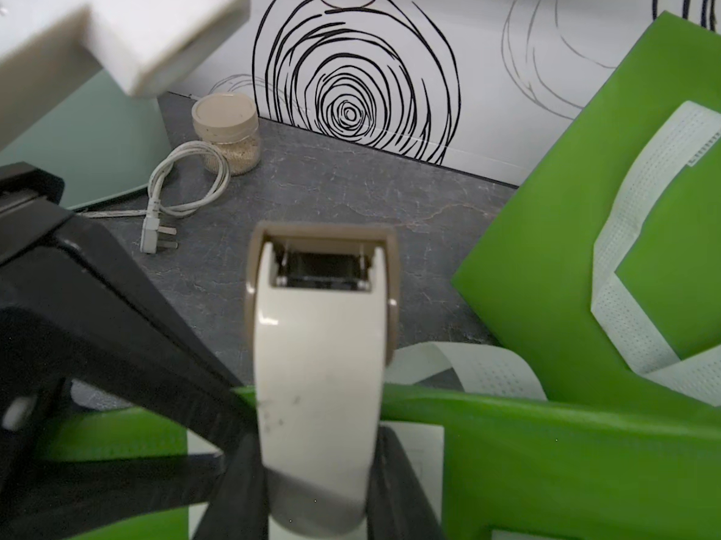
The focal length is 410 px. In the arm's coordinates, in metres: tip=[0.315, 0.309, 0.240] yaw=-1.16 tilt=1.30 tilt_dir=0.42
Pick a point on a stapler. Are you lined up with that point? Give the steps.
Stapler: at (319, 360)
Going straight down, the gripper lands at: (316, 451)
Gap right in the picture ≈ 0.002 m
Gap up in the picture ≈ -0.001 m
Picture right, in the arm's axes = (cos(yaw), sin(yaw)) = (cos(-1.16), sin(-1.16)) = (0.399, -0.917)
Picture up, in the arm's axes = (-sin(yaw), cos(yaw)) = (0.917, 0.399)
Move = gap right · picture right + gap up · picture up = 0.002 · (0.399, -0.917) + (-0.001) · (0.917, 0.399) = (0.000, -0.002) m
New position = tip + move = (0.315, 0.309) + (0.000, -0.002) = (0.315, 0.307) m
Length of the move = √(0.000² + (-0.002)²) = 0.002 m
Lined up (within 0.02 m)? 0.002 < 0.02, so yes
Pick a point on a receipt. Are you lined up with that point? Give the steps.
Receipt: at (425, 443)
Going straight down, the gripper lands at: (316, 451)
Gap right in the picture ≈ 0.028 m
Gap up in the picture ≈ 0.007 m
Picture right, in the arm's axes = (cos(yaw), sin(yaw)) = (cos(-1.16), sin(-1.16)) = (0.399, -0.917)
Picture up, in the arm's axes = (-sin(yaw), cos(yaw)) = (0.917, 0.399)
Move = gap right · picture right + gap up · picture up = 0.028 · (0.399, -0.917) + 0.007 · (0.917, 0.399) = (0.018, -0.023) m
New position = tip + move = (0.315, 0.309) + (0.018, -0.023) = (0.333, 0.286) m
Length of the move = √(0.018² + (-0.023)²) = 0.029 m
Lined up (within 0.02 m)? 0.029 ≥ 0.02, so no
